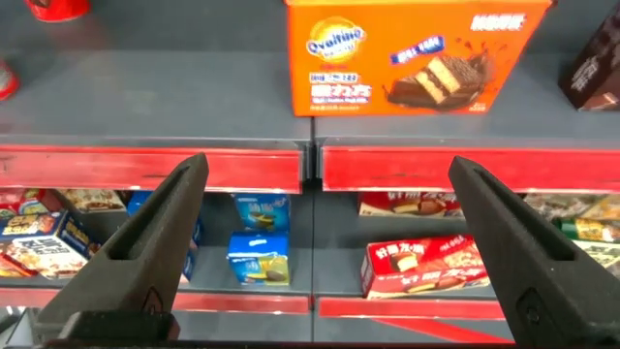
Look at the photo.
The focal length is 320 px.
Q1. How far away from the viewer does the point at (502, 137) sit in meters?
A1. 0.256 m

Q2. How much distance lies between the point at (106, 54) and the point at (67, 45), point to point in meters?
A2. 0.057 m

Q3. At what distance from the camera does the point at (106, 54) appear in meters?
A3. 0.346 m

